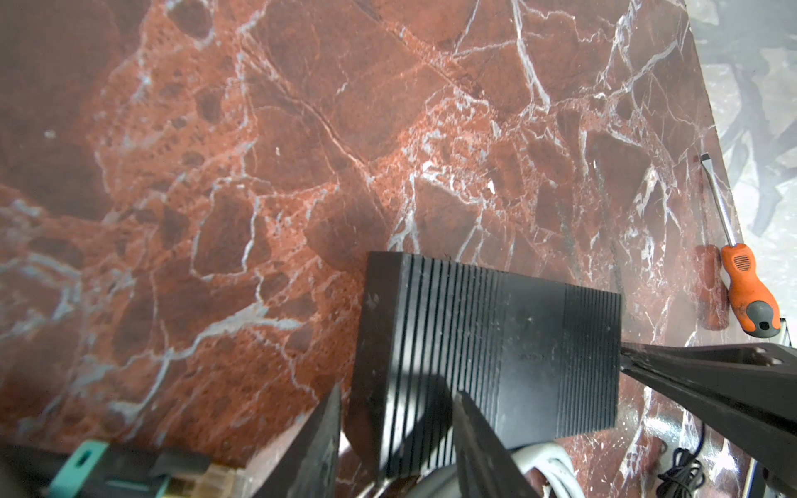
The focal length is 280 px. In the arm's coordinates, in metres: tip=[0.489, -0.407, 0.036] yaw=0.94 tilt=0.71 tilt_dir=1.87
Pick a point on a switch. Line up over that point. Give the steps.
Switch: pixel (509, 345)
Going straight down, the gripper lands at: (394, 410)
Error right in the image ≈ 0.045 m
Error up in the image ≈ 0.017 m
Image right, in the arm's axes = (cos(yaw), sin(yaw)) = (cos(0.94), sin(0.94)) = (0.590, 0.808)
Image up, in the arm's axes = (-sin(yaw), cos(yaw)) = (-0.808, 0.590)
Move = error right * image right + error up * image up = 0.045 * (0.590, 0.808) + 0.017 * (-0.808, 0.590) = (0.013, 0.046) m
Goal = tip + move = (0.489, -0.407) + (0.013, 0.046) = (0.502, -0.361) m
Distance to move = sqrt(0.013^2 + 0.046^2) = 0.048 m
Lined up to begin with (within 0.02 m)? 0.048 >= 0.02, so no
